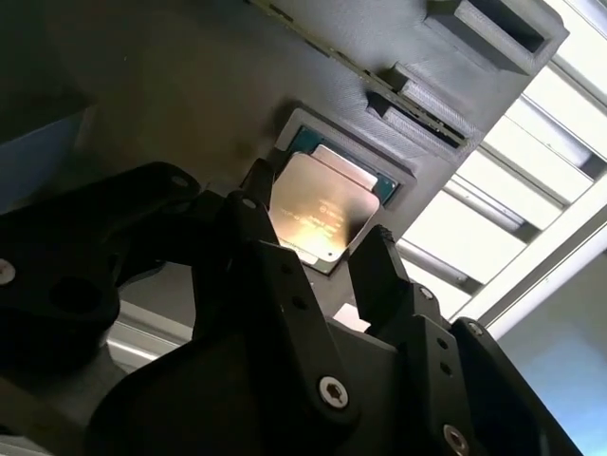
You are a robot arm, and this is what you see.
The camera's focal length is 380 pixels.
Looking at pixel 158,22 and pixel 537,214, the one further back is pixel 537,214.
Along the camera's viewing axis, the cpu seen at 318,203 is 152 millimetres out.
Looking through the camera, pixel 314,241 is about 161 millimetres away.
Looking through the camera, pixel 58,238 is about 71 millimetres away.
